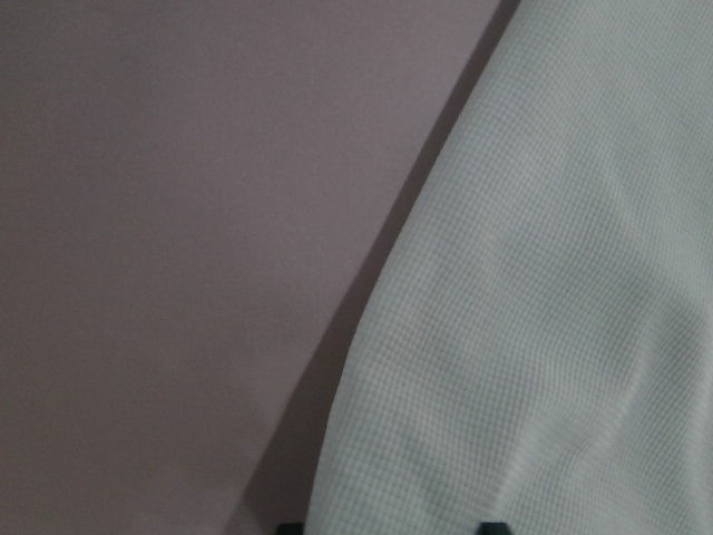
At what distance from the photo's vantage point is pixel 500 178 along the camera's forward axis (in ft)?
0.576

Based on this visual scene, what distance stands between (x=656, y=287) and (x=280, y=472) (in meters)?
0.152

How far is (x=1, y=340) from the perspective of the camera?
14.0cm

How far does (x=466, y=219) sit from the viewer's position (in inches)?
6.72

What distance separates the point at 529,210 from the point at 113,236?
0.438 ft

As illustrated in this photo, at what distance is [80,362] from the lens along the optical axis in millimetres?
145

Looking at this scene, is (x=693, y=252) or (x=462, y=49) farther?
(x=693, y=252)

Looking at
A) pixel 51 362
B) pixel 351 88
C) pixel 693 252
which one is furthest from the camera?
pixel 693 252

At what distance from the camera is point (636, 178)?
196 millimetres

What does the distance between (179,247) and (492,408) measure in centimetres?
10.9

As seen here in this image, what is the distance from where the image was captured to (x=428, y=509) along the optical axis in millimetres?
157

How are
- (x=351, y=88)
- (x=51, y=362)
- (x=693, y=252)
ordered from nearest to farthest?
(x=51, y=362)
(x=351, y=88)
(x=693, y=252)

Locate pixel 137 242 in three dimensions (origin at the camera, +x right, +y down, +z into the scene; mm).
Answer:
(-64, -8, 151)

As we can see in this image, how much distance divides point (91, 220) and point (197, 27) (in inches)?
2.62

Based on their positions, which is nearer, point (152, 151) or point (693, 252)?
point (152, 151)

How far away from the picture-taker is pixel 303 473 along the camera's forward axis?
0.523 feet

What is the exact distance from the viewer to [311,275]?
0.535ft

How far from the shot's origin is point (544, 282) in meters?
0.179

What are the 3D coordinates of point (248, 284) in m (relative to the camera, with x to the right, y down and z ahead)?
(-0.033, 0.004, 0.158)

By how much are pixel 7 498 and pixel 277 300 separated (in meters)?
0.090

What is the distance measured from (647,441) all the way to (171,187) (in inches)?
7.40

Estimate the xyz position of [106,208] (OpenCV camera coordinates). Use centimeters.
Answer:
(-7.2, -1.8, 14.9)

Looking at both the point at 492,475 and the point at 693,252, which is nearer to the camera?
the point at 492,475
